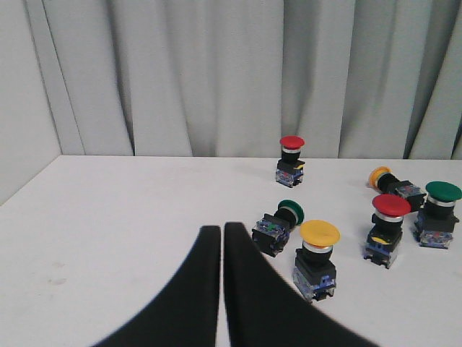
If columns are counted from the image's right edge, is the yellow button seen at 318,233's column number minus the red button seen at 390,205's negative or positive? Positive.
In a horizontally mirrored copy of this shot, the red button seen at 390,205 sits on which side of the yellow button seen at 318,233, left or right? Left.
